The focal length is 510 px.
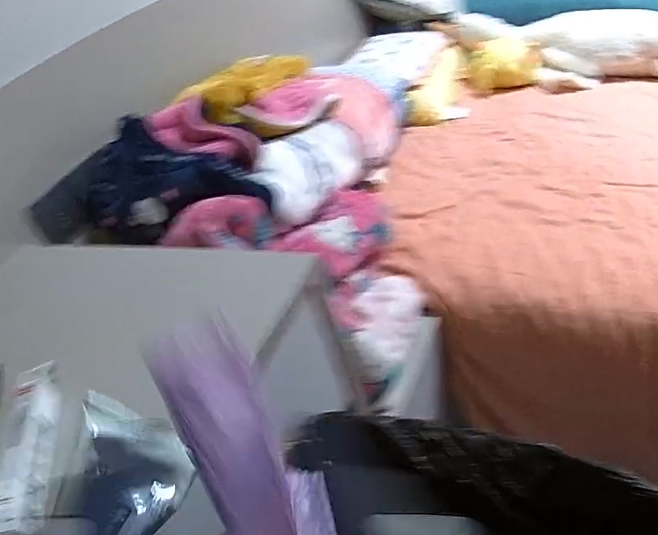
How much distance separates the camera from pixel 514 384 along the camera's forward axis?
77.9cm

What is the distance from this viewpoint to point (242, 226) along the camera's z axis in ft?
2.019

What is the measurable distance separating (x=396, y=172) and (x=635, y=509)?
874 mm

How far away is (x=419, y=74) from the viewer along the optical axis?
52.11 inches

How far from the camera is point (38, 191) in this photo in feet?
2.232

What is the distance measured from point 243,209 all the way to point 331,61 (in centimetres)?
104.5

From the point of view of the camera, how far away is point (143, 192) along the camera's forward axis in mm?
680

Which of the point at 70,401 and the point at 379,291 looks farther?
the point at 379,291

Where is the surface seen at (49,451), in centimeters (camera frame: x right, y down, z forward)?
(-20.6, 13.8, 32.4)

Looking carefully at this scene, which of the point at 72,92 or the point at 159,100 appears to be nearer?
the point at 72,92

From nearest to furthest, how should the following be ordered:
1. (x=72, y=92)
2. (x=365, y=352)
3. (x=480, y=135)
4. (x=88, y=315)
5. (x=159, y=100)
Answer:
1. (x=88, y=315)
2. (x=365, y=352)
3. (x=72, y=92)
4. (x=159, y=100)
5. (x=480, y=135)

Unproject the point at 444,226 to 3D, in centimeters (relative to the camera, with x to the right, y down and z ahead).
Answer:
(20.4, -7.3, 88.7)

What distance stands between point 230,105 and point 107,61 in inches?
9.32

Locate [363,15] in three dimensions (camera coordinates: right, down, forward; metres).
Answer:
(0.156, -0.903, 1.689)

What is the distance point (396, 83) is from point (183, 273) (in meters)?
0.966

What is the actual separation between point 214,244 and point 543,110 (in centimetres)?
94.7

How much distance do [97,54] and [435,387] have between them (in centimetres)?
79.0

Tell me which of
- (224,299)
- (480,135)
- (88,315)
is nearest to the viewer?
(224,299)

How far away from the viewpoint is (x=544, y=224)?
0.837m

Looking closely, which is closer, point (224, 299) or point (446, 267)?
point (224, 299)

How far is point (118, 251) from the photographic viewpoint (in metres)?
0.538

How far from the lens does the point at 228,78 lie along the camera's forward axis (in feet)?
2.752

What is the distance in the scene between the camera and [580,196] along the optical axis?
866mm
